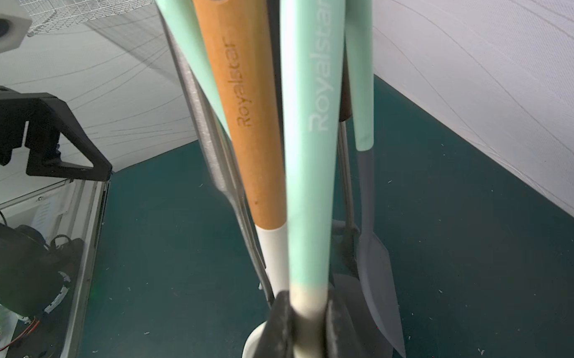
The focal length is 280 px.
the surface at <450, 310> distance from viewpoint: 14.5 inches
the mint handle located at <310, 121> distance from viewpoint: 2.8 inches
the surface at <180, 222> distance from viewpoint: 21.9 inches
